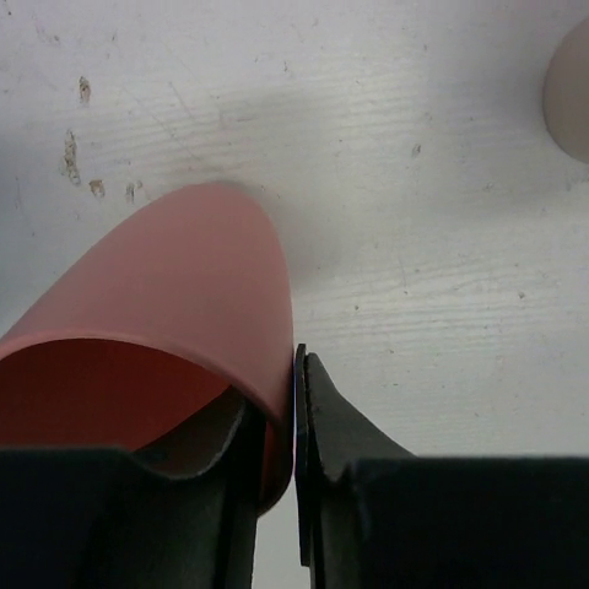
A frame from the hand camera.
How far is the pink cup from the end effector fingertips (mm)? Reply in plain English.
Looks like 54 millimeters.
